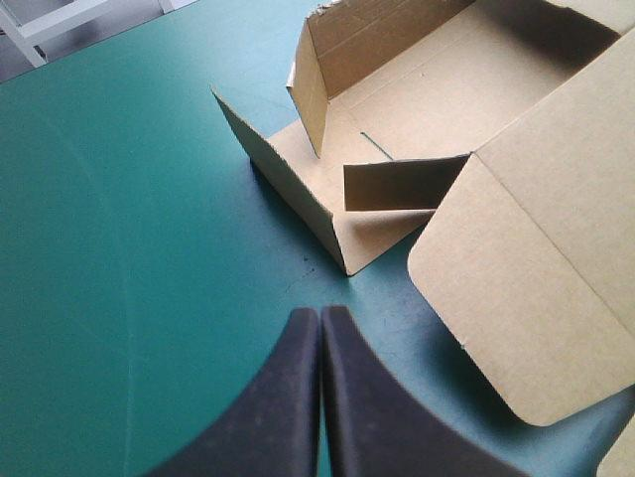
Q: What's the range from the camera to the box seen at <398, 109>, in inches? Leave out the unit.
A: 19.5
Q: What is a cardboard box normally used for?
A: It is normally used for packing, storing or shipping things.
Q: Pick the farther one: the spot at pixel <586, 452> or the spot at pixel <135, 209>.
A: spot at pixel <135, 209>
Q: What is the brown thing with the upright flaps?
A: An open cardboard box
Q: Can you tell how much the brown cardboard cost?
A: No, I can't tell its price from the photo.
